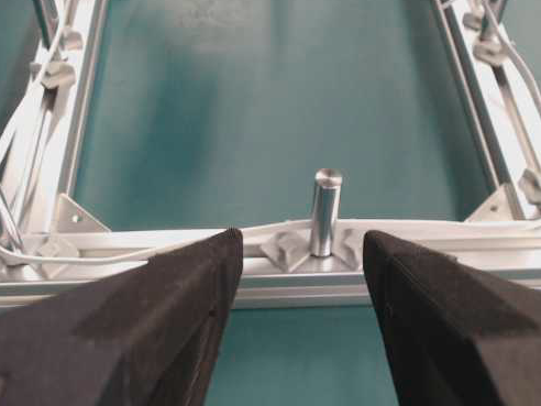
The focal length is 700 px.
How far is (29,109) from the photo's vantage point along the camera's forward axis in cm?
40.3

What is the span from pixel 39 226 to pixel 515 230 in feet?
0.80

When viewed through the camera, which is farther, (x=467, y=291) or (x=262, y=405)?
(x=262, y=405)

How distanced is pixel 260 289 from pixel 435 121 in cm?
17.8

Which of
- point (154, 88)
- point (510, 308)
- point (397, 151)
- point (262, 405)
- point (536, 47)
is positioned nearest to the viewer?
point (510, 308)

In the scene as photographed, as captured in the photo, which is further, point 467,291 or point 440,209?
point 440,209

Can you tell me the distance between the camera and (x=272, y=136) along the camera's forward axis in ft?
1.44

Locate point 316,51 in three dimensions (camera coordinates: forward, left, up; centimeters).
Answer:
(49.5, -3.2, 10.7)

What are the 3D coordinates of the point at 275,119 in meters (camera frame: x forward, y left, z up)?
(0.449, -0.003, 0.053)

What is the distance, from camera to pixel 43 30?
41.9cm

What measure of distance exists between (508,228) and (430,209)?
0.192 ft

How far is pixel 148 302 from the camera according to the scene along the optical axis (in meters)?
0.10

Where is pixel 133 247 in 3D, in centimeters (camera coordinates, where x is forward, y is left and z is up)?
(34.9, 6.8, -2.2)

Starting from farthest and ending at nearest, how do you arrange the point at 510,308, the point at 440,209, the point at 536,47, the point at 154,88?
the point at 536,47, the point at 154,88, the point at 440,209, the point at 510,308

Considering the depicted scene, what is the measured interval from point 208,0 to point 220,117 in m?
0.13

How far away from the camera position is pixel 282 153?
43.0cm

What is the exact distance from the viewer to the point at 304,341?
34.5 centimetres

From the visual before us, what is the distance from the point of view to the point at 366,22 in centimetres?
51.8

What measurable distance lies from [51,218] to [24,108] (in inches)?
3.23

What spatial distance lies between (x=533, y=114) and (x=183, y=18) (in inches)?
10.15

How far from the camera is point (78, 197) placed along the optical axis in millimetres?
404

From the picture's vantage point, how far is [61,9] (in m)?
0.48

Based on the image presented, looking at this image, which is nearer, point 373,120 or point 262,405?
point 262,405
